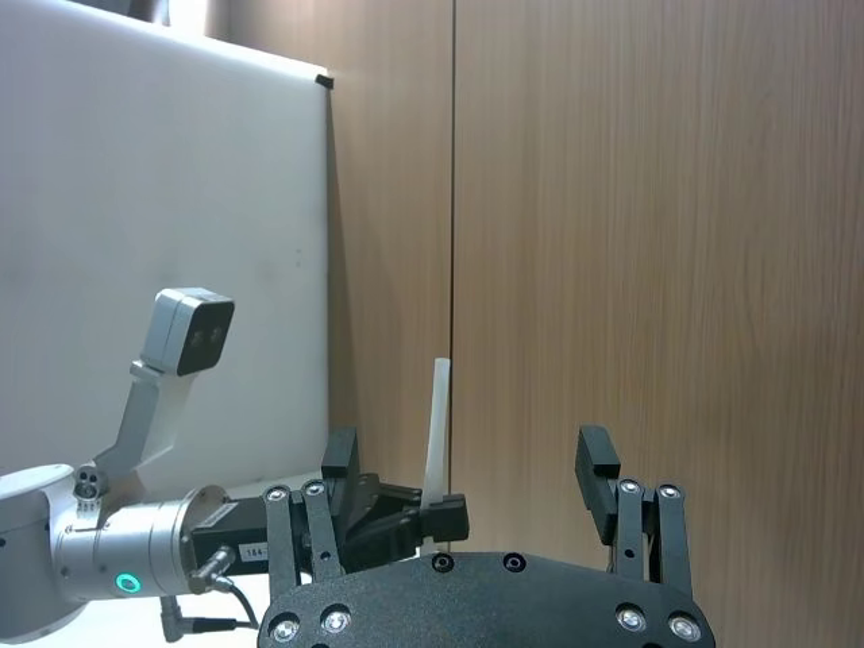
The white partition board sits seventy-one centimetres from the camera.
